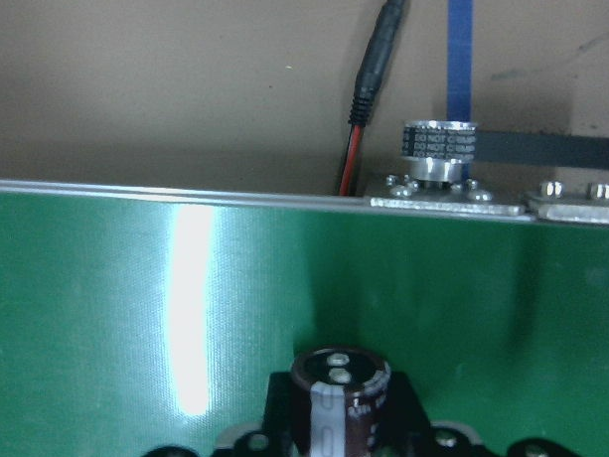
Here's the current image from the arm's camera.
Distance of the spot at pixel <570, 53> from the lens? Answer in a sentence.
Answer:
In this image, the depth of the spot at pixel <570, 53> is roughly 7.5 in.
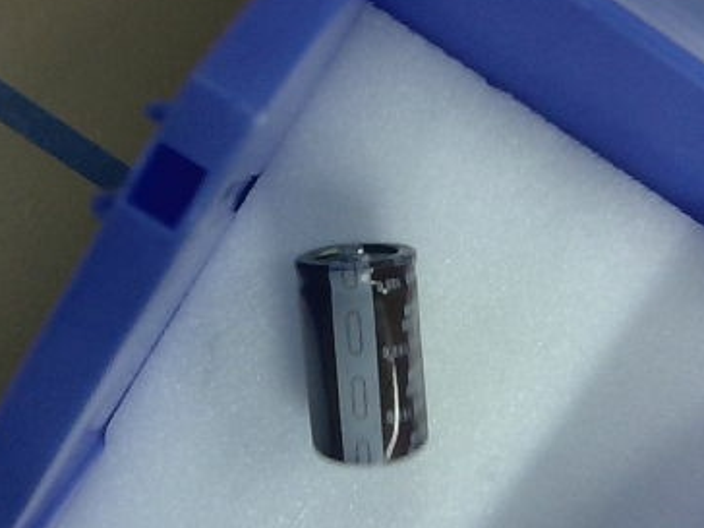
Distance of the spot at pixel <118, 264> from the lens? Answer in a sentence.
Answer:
In this image, the depth of the spot at pixel <118, 264> is roughly 6.6 in.
